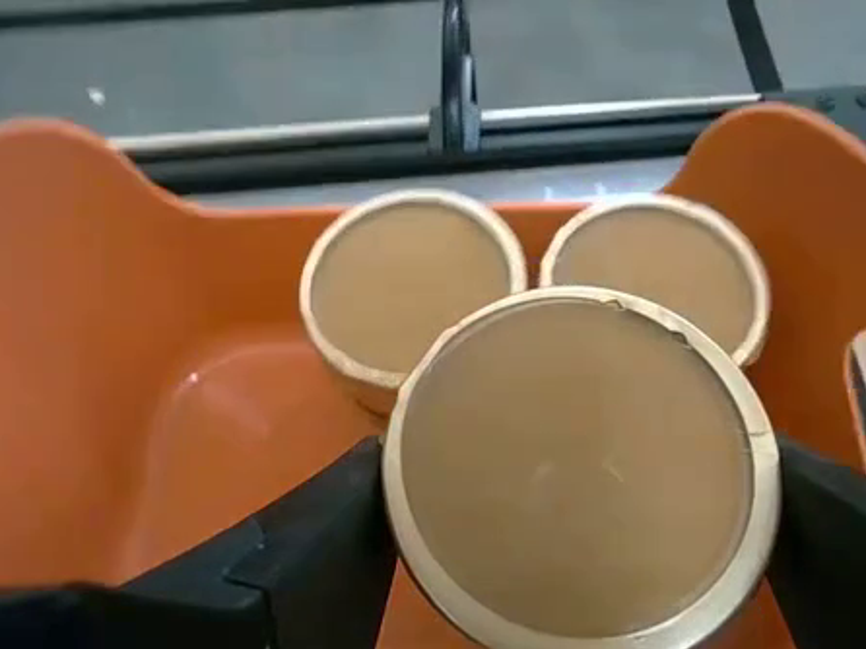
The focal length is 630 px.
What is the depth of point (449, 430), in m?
0.102
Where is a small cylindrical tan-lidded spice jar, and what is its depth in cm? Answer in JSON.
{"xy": [583, 478], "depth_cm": 10.3}
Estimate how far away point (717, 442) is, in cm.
10.3
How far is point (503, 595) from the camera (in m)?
0.096
